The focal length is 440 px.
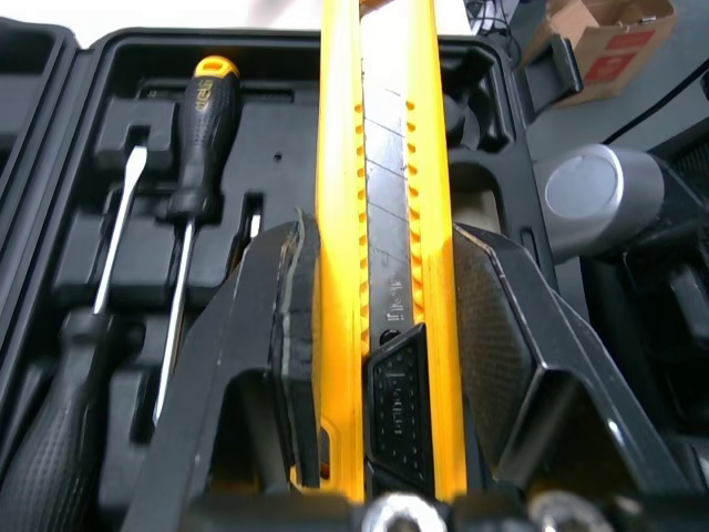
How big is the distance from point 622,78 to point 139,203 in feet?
3.950

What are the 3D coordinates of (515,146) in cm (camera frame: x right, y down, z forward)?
(6.4, -4.7, 17.3)

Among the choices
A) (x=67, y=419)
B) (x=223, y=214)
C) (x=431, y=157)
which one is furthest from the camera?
(x=223, y=214)

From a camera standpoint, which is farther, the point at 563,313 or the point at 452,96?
the point at 452,96

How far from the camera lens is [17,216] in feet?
0.508

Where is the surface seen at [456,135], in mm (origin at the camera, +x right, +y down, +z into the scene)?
(46, -58, 195)

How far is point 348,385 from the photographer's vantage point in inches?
3.35

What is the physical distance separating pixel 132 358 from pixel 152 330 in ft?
0.038

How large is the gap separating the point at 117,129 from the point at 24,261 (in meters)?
0.065

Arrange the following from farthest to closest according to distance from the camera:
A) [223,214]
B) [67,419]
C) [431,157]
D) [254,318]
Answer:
[223,214] → [67,419] → [431,157] → [254,318]

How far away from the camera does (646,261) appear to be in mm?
312

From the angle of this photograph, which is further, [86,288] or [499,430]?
[86,288]

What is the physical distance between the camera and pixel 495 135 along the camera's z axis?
0.181 m

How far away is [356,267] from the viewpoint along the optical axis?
0.091m

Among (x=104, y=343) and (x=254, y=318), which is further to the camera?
(x=104, y=343)

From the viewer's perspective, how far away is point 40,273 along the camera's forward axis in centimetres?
14.7

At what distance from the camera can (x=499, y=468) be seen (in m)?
0.065

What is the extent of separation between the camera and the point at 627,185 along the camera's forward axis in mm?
305

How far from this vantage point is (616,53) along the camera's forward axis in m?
0.937

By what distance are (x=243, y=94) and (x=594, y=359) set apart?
195 millimetres

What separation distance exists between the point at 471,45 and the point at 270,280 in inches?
6.70

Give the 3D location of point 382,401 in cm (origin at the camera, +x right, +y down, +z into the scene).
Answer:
(0.6, 2.8, 8.8)

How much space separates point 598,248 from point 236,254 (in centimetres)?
28.8
